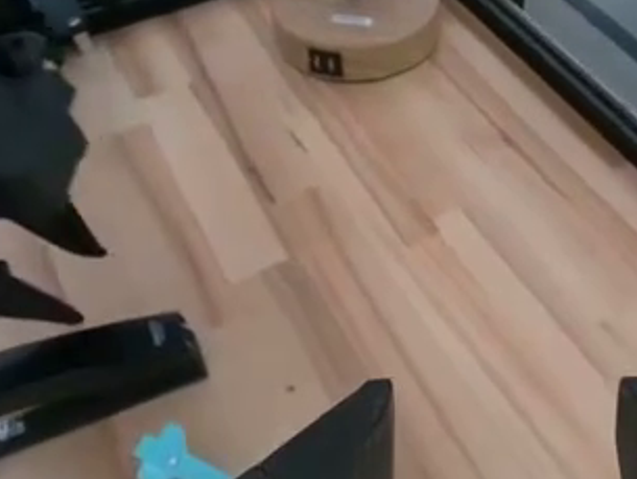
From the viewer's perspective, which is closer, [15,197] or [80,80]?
[15,197]

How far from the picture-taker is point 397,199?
48.0 cm

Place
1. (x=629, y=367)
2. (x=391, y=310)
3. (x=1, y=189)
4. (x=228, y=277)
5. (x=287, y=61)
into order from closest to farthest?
(x=1, y=189)
(x=629, y=367)
(x=391, y=310)
(x=228, y=277)
(x=287, y=61)

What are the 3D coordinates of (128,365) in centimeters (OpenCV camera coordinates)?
(-9.8, 6.7, 38.0)

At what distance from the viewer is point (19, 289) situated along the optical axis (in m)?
0.346

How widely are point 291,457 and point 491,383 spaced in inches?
12.85

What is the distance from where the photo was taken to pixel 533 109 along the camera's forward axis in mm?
523

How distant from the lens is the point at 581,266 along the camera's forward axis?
0.423 m

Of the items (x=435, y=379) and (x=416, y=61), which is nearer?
(x=435, y=379)

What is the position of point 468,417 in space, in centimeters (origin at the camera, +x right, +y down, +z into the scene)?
(8.5, 10.0, 37.0)

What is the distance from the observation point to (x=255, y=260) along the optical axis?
46.2cm

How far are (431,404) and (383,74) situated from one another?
0.958 ft

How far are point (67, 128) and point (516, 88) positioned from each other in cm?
36.2

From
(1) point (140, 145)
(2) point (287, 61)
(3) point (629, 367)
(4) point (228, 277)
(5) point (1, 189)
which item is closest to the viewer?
(5) point (1, 189)

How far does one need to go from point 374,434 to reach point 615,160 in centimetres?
45.8

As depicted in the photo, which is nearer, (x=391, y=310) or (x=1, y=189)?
(x=1, y=189)

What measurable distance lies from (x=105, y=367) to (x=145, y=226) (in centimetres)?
13.9

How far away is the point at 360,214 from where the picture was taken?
0.476m

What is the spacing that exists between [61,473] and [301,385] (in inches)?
5.27

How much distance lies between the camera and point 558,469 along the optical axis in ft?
1.122

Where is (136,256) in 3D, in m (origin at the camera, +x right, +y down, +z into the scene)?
(-0.116, 0.012, 0.478)

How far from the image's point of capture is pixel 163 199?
507 mm

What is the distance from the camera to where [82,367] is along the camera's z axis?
0.375m
